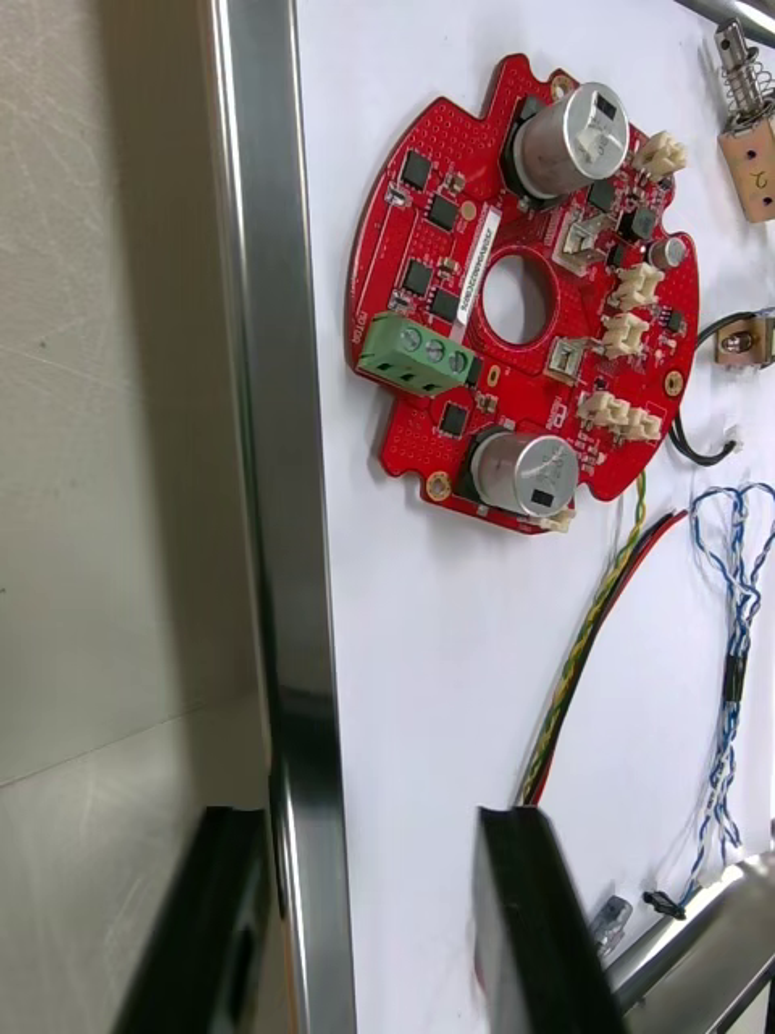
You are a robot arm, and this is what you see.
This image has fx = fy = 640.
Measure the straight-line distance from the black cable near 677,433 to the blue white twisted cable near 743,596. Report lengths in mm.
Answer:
about 86 millimeters
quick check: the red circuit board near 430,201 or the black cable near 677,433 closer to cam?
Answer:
the red circuit board
